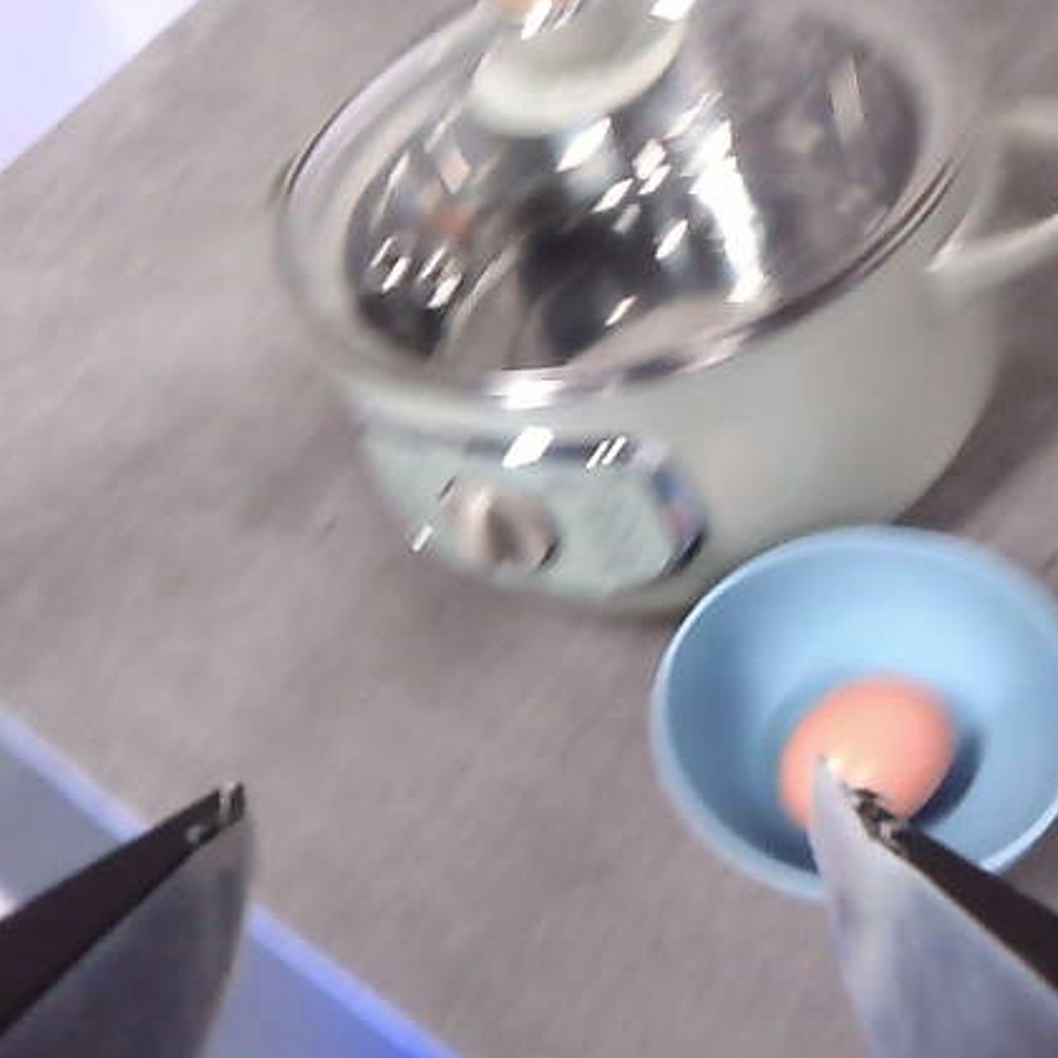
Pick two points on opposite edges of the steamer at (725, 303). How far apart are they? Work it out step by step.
Real size: about 22.9 cm
Endpoints: (293, 303), (991, 303)
Size in the image = 991 - 293 = 698 px
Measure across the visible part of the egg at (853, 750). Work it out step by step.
Real size: about 5.2 cm
Endpoints: (783, 760), (955, 738)
Size in the image = sqrt((955 - 783)^2 + (760 - 738)^2) = 173 px
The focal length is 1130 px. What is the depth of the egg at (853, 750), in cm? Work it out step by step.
Depth = focal length * real size / size in the image = 1130 * 5.2 / 173 = 34.0 cm
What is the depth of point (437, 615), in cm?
47.1
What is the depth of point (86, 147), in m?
0.814
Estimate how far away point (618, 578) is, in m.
0.377
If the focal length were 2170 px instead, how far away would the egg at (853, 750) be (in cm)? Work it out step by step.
Depth = focal length * real size / size in the image = 2170 * 5.2 / 173 = 65.2 cm
